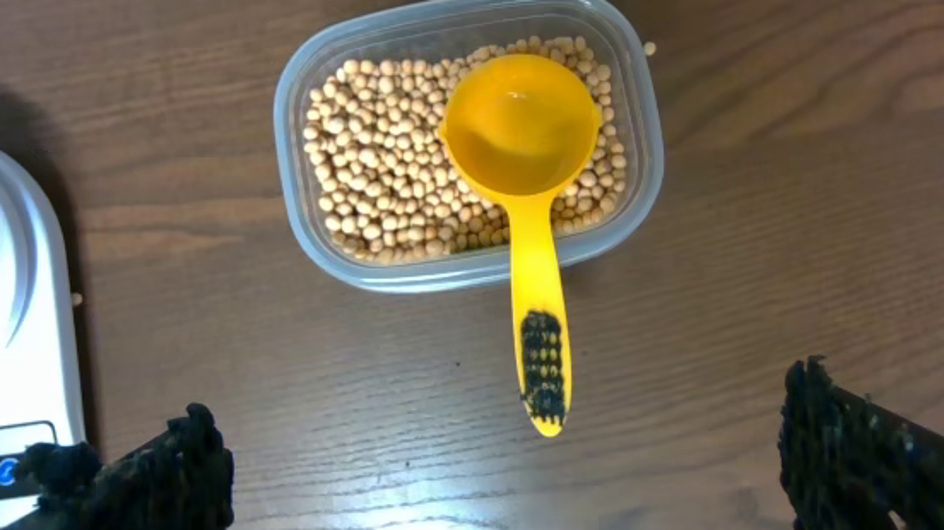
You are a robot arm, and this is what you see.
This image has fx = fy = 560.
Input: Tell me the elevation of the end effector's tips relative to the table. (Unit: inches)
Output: 8.2 in
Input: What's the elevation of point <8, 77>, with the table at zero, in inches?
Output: 0.0 in
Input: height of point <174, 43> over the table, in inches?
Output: 0.0 in
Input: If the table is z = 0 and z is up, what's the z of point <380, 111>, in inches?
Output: 2.0 in
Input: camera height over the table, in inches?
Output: 12.0 in
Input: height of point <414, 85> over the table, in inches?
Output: 1.8 in
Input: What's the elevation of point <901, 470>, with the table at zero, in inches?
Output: 9.3 in
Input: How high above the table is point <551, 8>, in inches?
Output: 2.6 in
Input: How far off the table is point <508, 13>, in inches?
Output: 2.6 in
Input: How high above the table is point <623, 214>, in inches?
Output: 2.8 in
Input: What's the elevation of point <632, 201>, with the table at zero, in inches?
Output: 2.8 in
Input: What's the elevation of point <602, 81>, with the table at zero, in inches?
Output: 2.3 in
